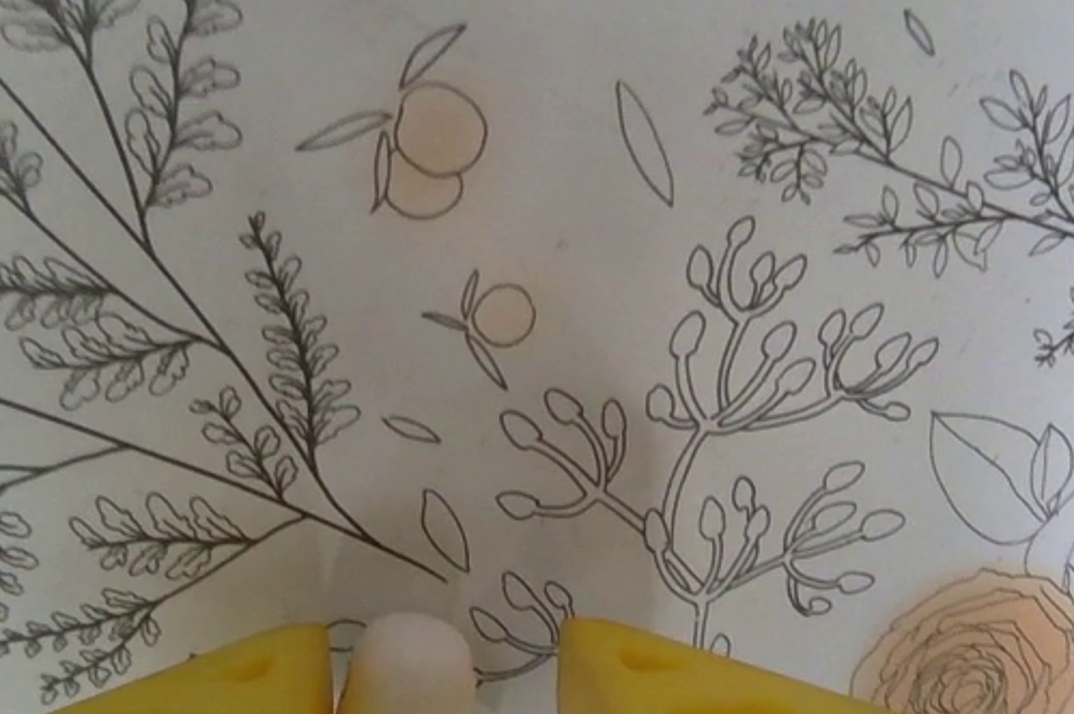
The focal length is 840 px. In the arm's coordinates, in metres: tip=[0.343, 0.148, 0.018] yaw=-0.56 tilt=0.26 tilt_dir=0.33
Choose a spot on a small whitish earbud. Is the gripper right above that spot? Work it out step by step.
Small whitish earbud: at (405, 706)
Spot straight below the gripper: (447, 663)
Offset right in the picture ~ -0.005 m
Offset up in the picture ~ -0.001 m
Picture right, in the arm's axes = (cos(yaw), sin(yaw)) = (cos(-0.56), sin(-0.56)) = (0.847, -0.531)
Picture up, in the arm's axes = (-sin(yaw), cos(yaw)) = (0.531, 0.847)
Move = offset right * picture right + offset up * picture up = -0.005 * (0.847, -0.531) + (-0.001) * (0.531, 0.847) = (-0.005, 0.002) m
New position = tip + move = (0.343, 0.148) + (-0.005, 0.002) = (0.338, 0.150) m
Length of the move = sqrt((-0.005)**2 + 0.002**2) = 0.005 m
Lined up (within 0.02 m)? 0.005 < 0.02, so yes
